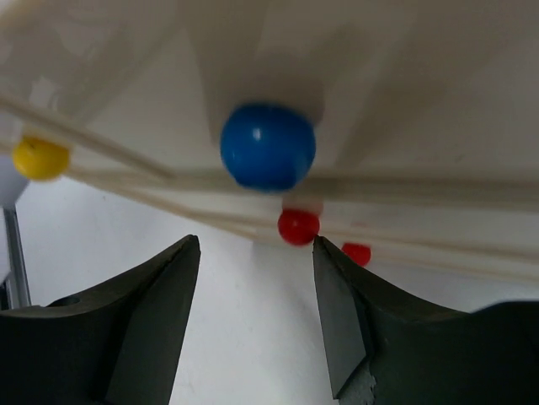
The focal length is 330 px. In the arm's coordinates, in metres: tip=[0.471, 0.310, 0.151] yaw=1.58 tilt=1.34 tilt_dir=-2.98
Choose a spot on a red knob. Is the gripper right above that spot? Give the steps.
Red knob: pixel (298, 225)
Going straight down, the gripper lands at: (351, 288)
Error right in the image ≈ 0.020 m, ignoring height (the point only appears left of the landing spot because of the viewpoint)
Error up in the image ≈ 0.006 m
Image right, in the arm's axes = (cos(yaw), sin(yaw)) = (cos(1.58), sin(1.58)) = (-0.009, 1.000)
Image up, in the arm's axes = (-sin(yaw), cos(yaw)) = (-1.000, -0.009)
Move = error right · image right + error up · image up = 0.020 · (-0.009, 1.000) + 0.006 · (-1.000, -0.009) = (-0.006, 0.020) m
Goal = tip + move = (0.471, 0.310) + (-0.006, 0.020) = (0.465, 0.330) m
Length of the move = √((-0.006)² + 0.020²) = 0.021 m
Lined up (within 0.02 m)? 0.021 ≥ 0.02, so no
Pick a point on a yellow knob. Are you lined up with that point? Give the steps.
Yellow knob: pixel (40, 159)
Going straight down, the gripper lands at: (351, 288)
Error right in the image ≈ -0.048 m
Error up in the image ≈ 0.019 m
Image right, in the arm's axes = (cos(yaw), sin(yaw)) = (cos(1.58), sin(1.58)) = (-0.009, 1.000)
Image up, in the arm's axes = (-sin(yaw), cos(yaw)) = (-1.000, -0.009)
Move = error right · image right + error up · image up = -0.048 · (-0.009, 1.000) + 0.019 · (-1.000, -0.009) = (-0.019, -0.048) m
Goal = tip + move = (0.471, 0.310) + (-0.019, -0.048) = (0.452, 0.262) m
Length of the move = √((-0.019)² + (-0.048)²) = 0.052 m
Lined up (within 0.02 m)? 0.052 ≥ 0.02, so no
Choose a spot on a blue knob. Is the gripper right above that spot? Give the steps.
Blue knob: pixel (268, 143)
Going straight down, the gripper lands at: (351, 288)
Error right in the image ≈ 0.053 m, ignoring height (the point only appears left of the landing spot because of the viewpoint)
Error up in the image ≈ -0.008 m, ignoring height (the point only appears above the landing spot because of the viewpoint)
Image right, in the arm's axes = (cos(yaw), sin(yaw)) = (cos(1.58), sin(1.58)) = (-0.009, 1.000)
Image up, in the arm's axes = (-sin(yaw), cos(yaw)) = (-1.000, -0.009)
Move = error right · image right + error up · image up = 0.053 · (-0.009, 1.000) + (-0.008) · (-1.000, -0.009) = (0.008, 0.053) m
Goal = tip + move = (0.471, 0.310) + (0.008, 0.053) = (0.479, 0.363) m
Length of the move = √(0.008² + 0.053²) = 0.054 m
Lined up (within 0.02 m)? 0.054 ≥ 0.02, so no
